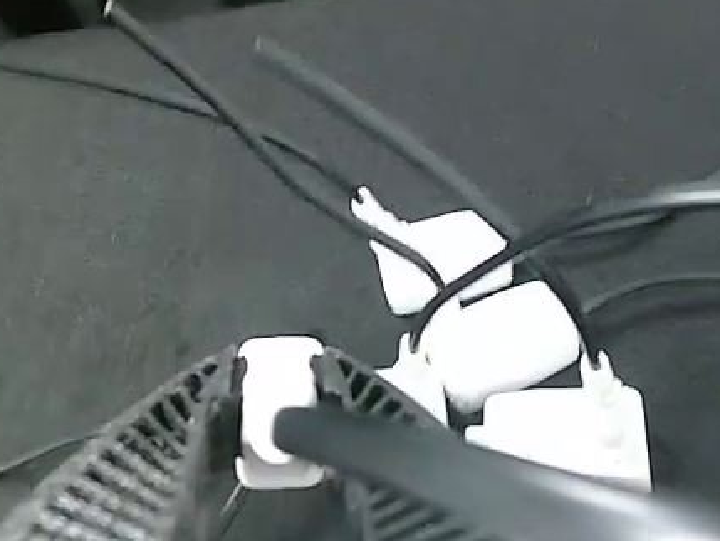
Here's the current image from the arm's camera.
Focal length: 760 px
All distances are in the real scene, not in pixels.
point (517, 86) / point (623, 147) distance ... 5.7 centimetres
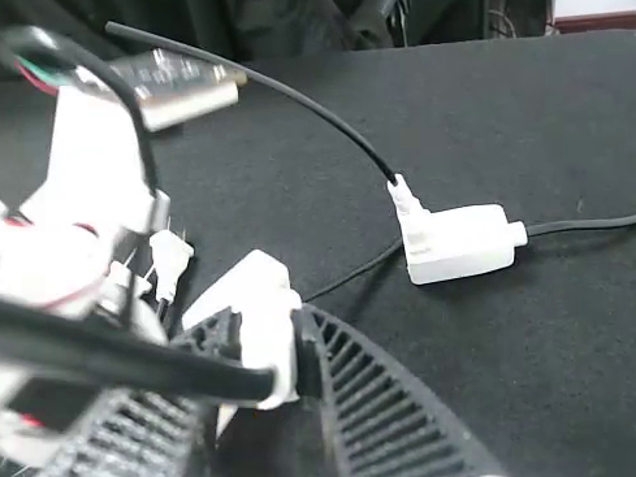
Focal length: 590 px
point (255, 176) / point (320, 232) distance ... 7.0 centimetres
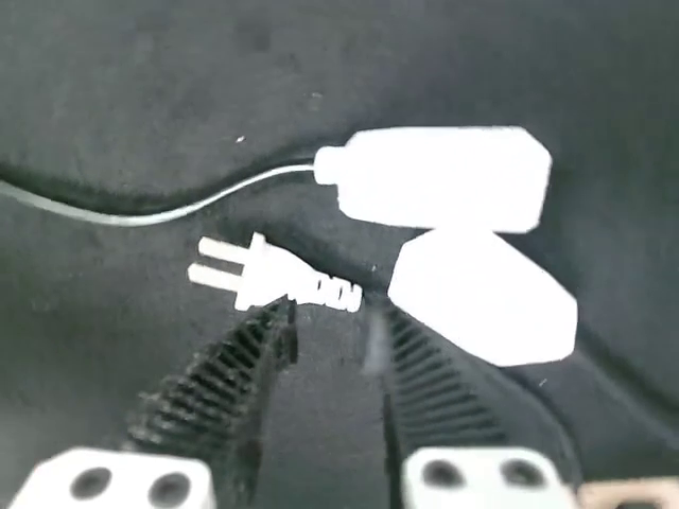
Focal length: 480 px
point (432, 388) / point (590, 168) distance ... 8.2 centimetres
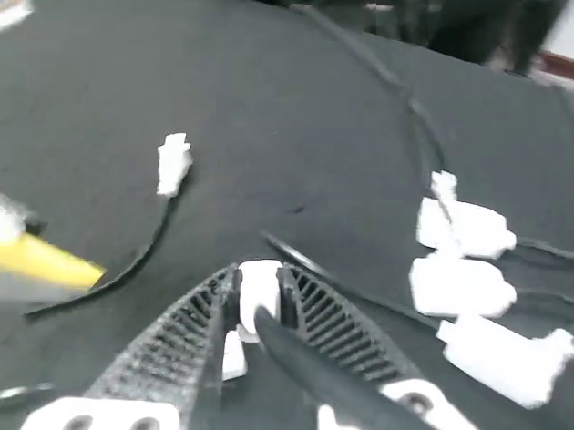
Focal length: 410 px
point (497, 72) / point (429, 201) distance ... 18.1 centimetres
